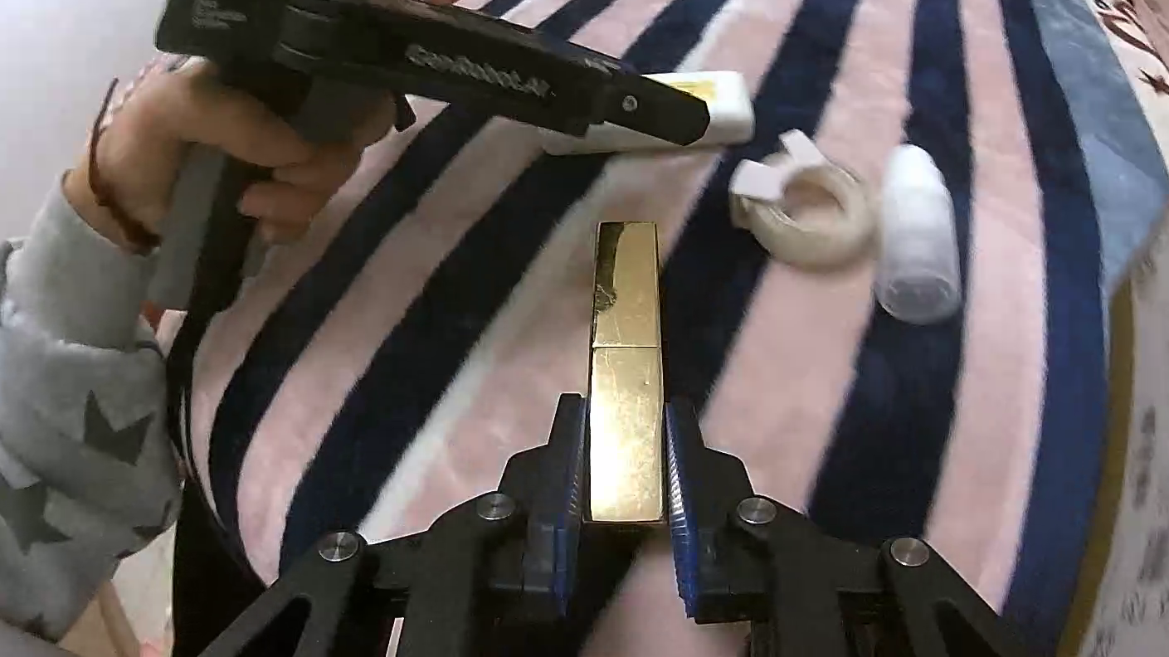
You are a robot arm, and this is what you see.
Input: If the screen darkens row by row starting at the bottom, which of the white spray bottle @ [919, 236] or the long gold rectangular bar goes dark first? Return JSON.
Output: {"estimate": "the long gold rectangular bar"}
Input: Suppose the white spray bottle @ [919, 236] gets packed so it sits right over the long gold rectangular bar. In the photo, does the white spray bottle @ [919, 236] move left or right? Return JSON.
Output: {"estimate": "left"}
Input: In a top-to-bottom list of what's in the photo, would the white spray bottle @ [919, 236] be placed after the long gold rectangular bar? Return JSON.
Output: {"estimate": "no"}
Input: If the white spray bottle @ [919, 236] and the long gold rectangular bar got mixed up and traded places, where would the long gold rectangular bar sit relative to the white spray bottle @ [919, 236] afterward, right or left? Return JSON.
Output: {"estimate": "right"}
